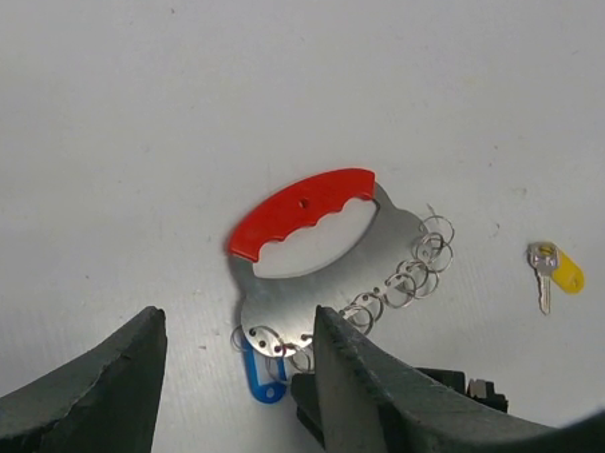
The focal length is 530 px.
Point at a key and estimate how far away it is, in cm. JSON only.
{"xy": [542, 254], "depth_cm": 38.6}
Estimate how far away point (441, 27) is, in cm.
40.6
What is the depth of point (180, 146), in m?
0.317
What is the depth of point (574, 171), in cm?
41.9
